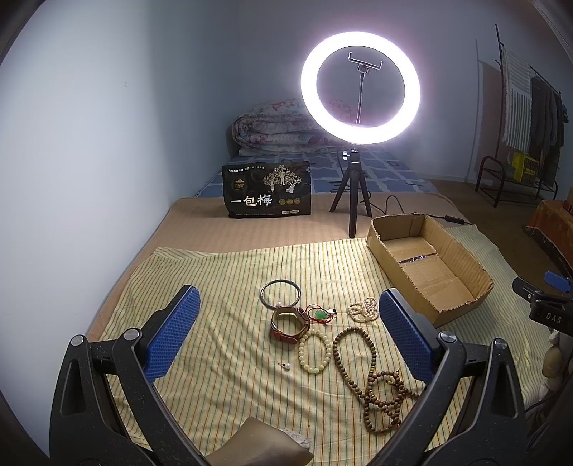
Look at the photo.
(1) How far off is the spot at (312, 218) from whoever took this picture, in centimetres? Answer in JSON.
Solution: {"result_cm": 59.3}
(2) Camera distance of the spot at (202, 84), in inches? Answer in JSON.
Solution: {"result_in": 31.6}
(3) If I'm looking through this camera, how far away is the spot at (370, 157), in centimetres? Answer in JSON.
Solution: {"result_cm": 116.4}
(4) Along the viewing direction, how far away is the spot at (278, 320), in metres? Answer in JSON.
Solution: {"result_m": 0.328}
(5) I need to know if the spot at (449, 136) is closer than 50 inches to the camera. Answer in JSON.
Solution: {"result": false}
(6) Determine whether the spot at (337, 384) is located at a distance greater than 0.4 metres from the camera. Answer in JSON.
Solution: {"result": false}
